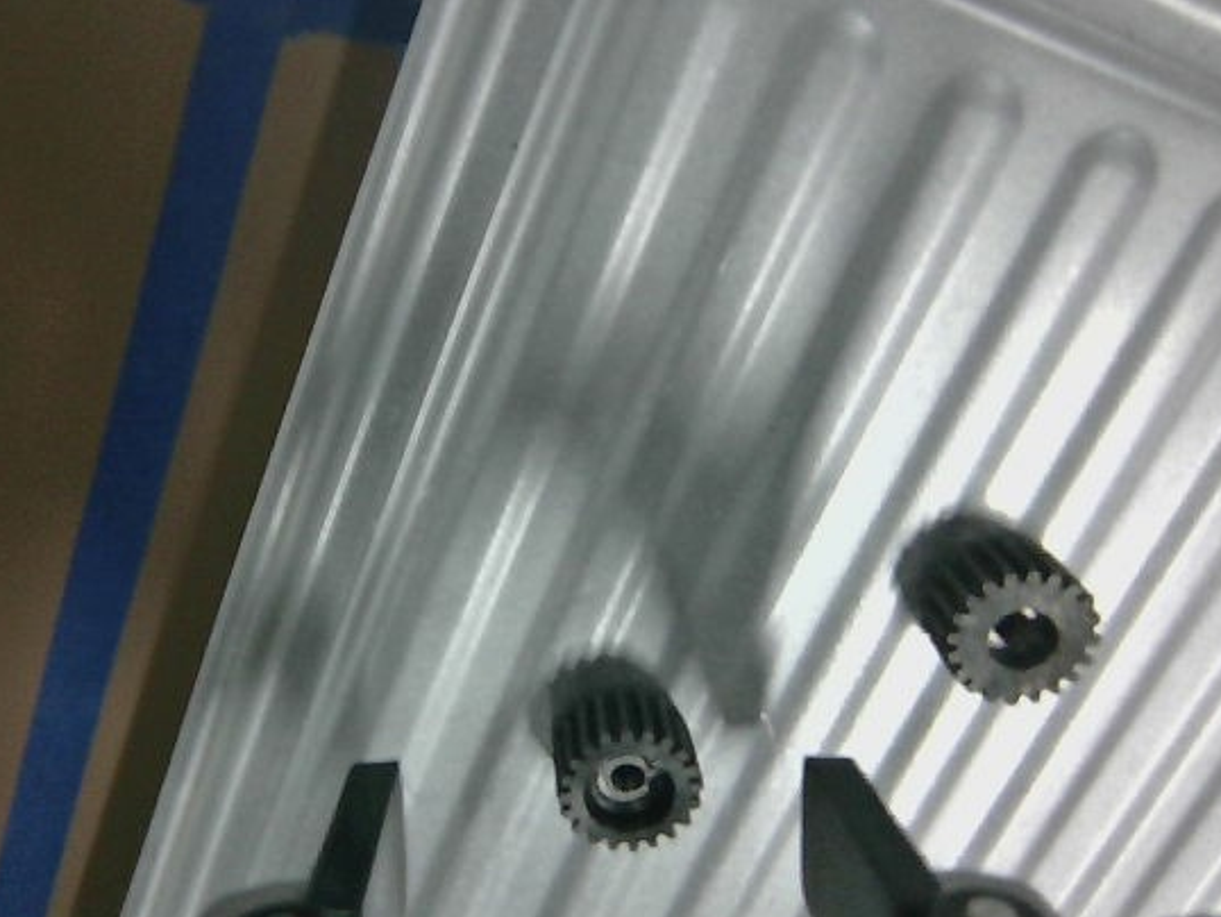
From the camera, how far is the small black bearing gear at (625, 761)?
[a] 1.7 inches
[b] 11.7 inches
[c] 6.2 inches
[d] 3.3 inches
c
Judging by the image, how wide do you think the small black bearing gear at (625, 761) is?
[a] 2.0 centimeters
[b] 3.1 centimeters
a
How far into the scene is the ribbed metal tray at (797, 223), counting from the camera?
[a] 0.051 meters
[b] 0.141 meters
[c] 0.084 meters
b
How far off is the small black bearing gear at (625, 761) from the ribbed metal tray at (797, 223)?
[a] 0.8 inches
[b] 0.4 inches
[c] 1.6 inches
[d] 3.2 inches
d
